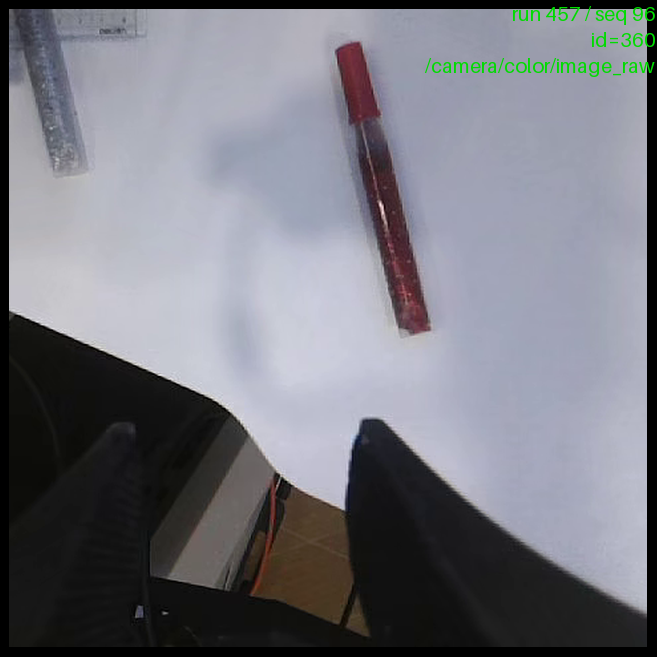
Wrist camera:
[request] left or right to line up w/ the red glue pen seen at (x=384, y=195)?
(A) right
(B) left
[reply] A
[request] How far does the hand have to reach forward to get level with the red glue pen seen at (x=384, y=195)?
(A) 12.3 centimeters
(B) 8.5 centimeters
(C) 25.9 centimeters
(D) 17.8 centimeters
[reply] D
